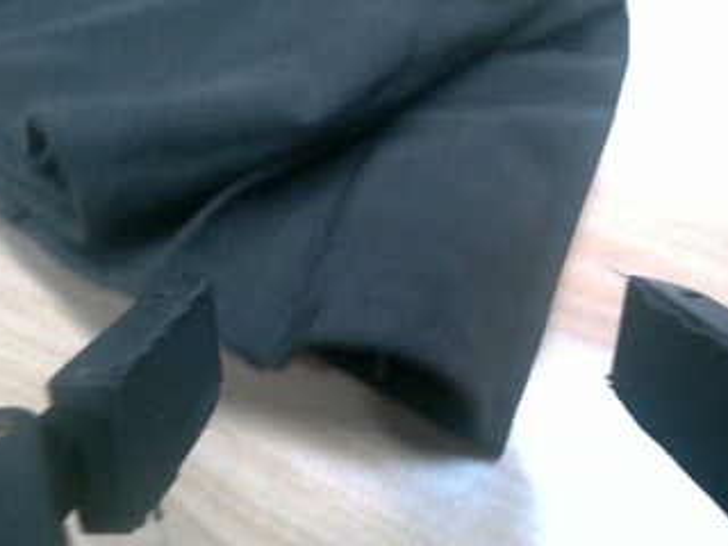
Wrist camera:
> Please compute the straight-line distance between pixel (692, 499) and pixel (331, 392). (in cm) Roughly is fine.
9 cm
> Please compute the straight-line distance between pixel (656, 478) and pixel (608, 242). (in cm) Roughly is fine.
7 cm
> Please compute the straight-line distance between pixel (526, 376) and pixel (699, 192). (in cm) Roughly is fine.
10 cm
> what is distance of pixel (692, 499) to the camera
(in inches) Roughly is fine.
5 in
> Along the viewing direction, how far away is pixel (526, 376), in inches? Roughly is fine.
5 in
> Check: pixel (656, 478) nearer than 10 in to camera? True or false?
True
